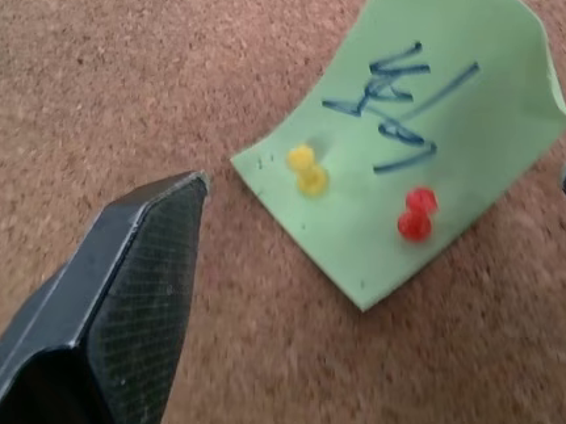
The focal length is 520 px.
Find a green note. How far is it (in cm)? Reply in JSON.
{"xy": [427, 116], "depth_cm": 13.0}
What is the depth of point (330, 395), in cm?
10.5
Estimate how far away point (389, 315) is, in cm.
11.1
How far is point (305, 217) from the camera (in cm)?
12.2
